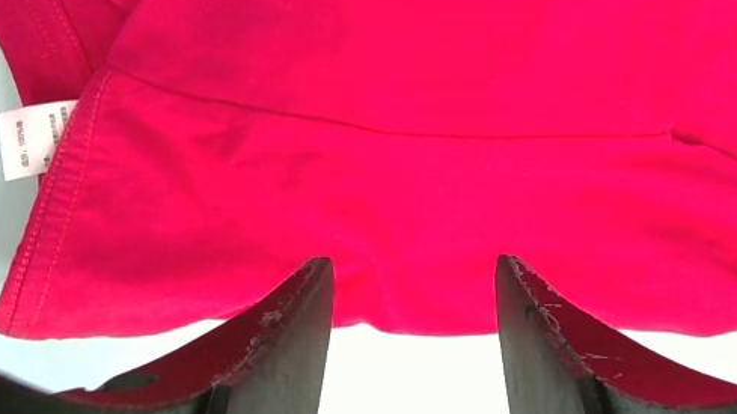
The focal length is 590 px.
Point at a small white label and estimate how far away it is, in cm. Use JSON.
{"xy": [30, 130], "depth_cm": 19.1}
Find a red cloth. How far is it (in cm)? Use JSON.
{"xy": [597, 57], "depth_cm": 23.1}
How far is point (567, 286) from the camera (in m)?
0.263
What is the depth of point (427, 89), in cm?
22.6
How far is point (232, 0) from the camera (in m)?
0.201
